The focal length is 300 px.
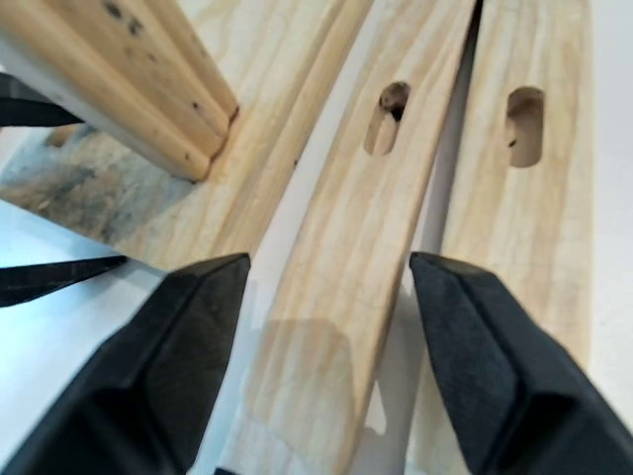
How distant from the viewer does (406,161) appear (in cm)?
11.1

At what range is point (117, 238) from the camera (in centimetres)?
12.7

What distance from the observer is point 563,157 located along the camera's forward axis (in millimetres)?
98

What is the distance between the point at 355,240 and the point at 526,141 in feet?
0.237

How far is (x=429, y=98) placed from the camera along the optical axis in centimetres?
11.7

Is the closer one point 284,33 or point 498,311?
point 498,311

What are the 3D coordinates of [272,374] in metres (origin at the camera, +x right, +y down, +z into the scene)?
(-0.016, 0.041, 0.099)

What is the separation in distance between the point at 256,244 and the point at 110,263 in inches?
2.84

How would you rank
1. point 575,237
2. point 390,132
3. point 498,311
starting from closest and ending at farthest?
point 498,311
point 575,237
point 390,132

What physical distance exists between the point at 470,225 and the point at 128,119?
0.115 metres

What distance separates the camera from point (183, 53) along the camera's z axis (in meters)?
0.106

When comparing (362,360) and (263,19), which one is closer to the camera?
(362,360)

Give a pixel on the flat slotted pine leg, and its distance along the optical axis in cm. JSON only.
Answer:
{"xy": [366, 218], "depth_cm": 10.9}

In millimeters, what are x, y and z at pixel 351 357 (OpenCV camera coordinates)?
(10, 33, 94)

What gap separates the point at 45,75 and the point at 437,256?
0.380ft

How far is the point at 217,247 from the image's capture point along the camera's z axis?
0.117 metres

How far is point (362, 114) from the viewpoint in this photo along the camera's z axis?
0.124m

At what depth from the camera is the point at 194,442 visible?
6.8cm
